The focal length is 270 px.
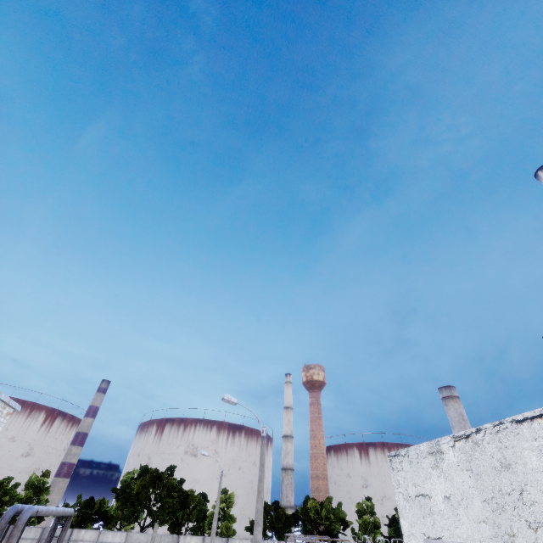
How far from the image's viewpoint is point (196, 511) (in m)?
37.9

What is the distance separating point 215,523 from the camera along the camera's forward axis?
23984 millimetres

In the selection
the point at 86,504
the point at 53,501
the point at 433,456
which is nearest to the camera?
the point at 433,456

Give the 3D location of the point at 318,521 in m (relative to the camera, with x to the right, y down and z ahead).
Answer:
(6.70, 35.58, 38.66)

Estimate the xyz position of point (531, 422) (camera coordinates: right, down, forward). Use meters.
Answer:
(7.20, 4.17, 7.52)

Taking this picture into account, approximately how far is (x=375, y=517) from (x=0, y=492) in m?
48.7

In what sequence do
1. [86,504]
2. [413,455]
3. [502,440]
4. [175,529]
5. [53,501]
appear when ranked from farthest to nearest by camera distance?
[53,501] > [175,529] > [86,504] > [413,455] > [502,440]

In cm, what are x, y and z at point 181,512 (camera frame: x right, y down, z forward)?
(-1247, 3319, 3747)

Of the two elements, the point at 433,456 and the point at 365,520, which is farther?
the point at 365,520

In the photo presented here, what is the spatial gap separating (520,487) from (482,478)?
115cm

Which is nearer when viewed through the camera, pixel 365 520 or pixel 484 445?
pixel 484 445

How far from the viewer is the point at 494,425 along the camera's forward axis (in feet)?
27.7

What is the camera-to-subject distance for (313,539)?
23062 mm

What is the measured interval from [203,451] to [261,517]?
18.2 metres

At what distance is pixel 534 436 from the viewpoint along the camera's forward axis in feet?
24.2

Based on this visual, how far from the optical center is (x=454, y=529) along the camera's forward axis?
8945 mm

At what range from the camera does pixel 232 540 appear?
3281 cm

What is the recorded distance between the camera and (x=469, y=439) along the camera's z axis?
9.09 meters

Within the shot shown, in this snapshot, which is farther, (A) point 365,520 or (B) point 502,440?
(A) point 365,520

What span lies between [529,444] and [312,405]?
7930 centimetres

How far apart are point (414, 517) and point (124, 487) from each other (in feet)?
121

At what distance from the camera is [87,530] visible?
3041cm

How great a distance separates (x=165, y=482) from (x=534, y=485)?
4133 cm
